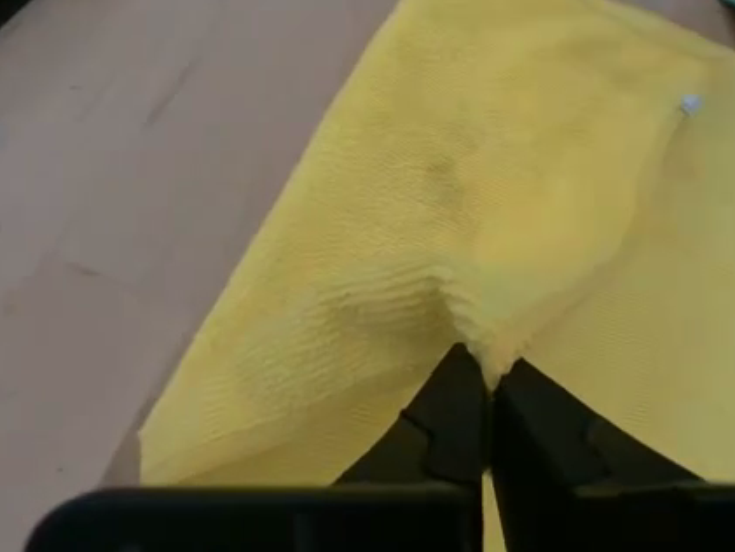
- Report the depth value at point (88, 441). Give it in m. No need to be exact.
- about 0.17 metres
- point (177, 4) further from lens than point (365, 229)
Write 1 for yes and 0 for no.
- 1
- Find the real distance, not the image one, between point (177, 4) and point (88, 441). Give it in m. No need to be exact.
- about 0.17 metres
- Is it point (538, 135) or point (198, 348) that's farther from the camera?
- point (538, 135)
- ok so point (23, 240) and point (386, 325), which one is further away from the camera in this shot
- point (23, 240)
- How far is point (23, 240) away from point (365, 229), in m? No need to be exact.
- about 0.11 metres
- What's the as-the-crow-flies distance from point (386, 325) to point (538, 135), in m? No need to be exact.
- about 0.13 metres
